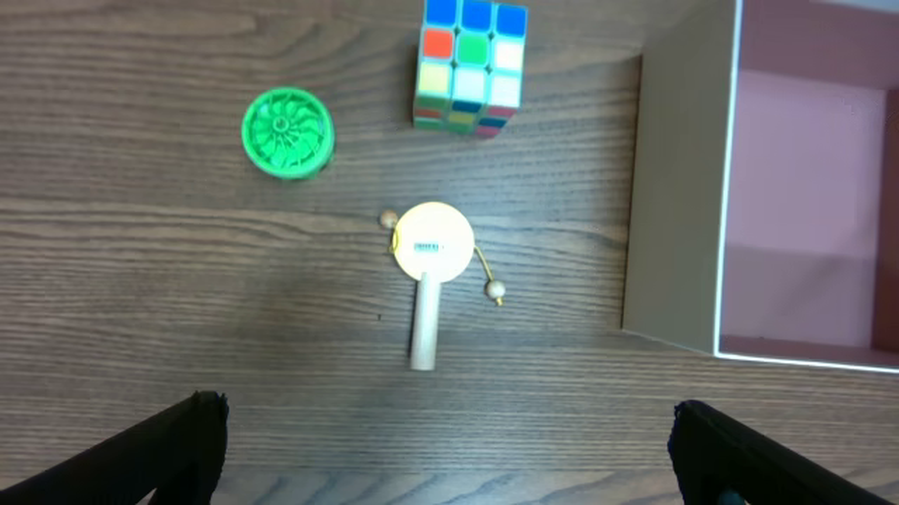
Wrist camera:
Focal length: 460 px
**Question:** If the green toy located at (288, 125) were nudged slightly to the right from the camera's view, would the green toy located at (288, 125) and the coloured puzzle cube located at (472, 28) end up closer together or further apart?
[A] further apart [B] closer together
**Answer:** [B]

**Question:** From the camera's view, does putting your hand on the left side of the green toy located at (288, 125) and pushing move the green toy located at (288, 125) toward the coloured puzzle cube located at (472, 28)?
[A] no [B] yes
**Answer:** [B]

